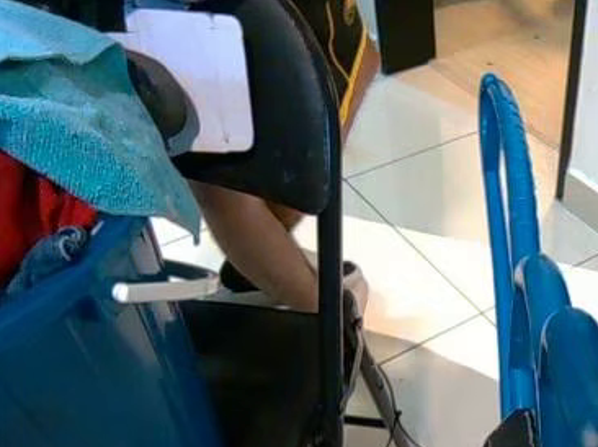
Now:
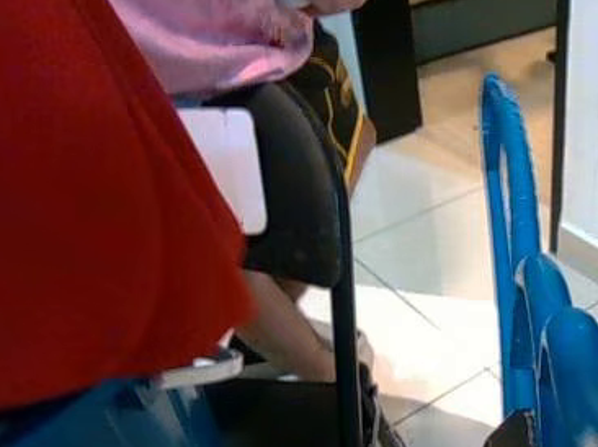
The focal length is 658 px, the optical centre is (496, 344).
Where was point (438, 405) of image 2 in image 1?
[429, 346]
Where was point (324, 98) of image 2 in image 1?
[325, 15]
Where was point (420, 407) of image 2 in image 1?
[410, 347]
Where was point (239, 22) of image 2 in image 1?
out of view
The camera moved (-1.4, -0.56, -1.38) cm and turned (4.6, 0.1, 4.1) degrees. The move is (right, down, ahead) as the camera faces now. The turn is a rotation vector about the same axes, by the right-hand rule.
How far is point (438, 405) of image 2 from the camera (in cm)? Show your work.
In image 1: (429, 346)
Lens distortion: small
With the camera's turn undone = (429, 346) rotated by (-4.6, -0.1, -4.1) degrees = (430, 404)
Shift in x = 430 - 438 = -8 px, too small to triangulate
Estimated depth ~ 117.3 cm
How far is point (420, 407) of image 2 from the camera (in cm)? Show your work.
In image 1: (410, 347)
Lens distortion: small
With the camera's turn undone = (410, 347) rotated by (-4.6, -0.1, -4.1) degrees = (411, 406)
Shift in x = 411 - 420 = -9 px, too small to triangulate
Estimated depth ~ 117.0 cm
